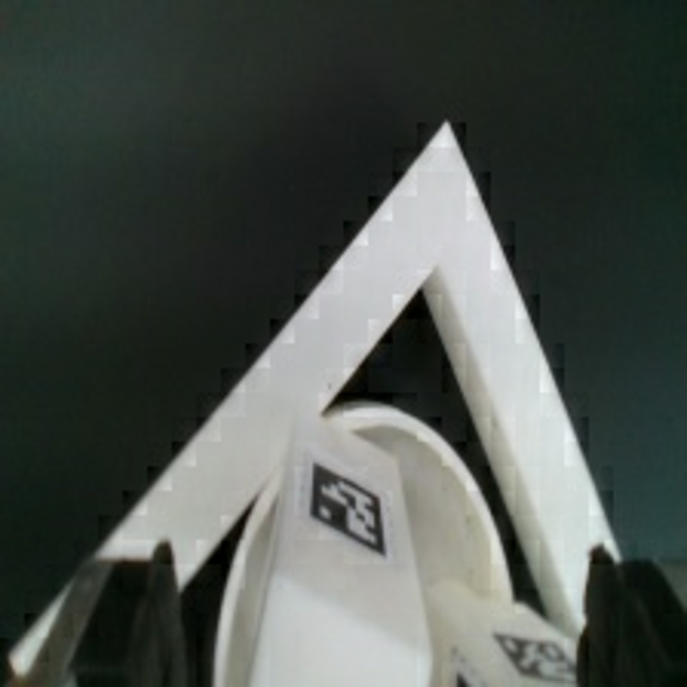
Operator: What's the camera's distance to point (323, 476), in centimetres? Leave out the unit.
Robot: 13.0
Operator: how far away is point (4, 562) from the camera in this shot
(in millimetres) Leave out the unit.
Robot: 176
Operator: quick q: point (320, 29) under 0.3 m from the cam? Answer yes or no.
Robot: Yes.
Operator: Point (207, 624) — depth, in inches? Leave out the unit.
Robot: 7.2
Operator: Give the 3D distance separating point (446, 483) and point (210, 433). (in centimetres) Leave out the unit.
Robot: 8.1
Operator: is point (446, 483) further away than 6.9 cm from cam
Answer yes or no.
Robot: Yes.
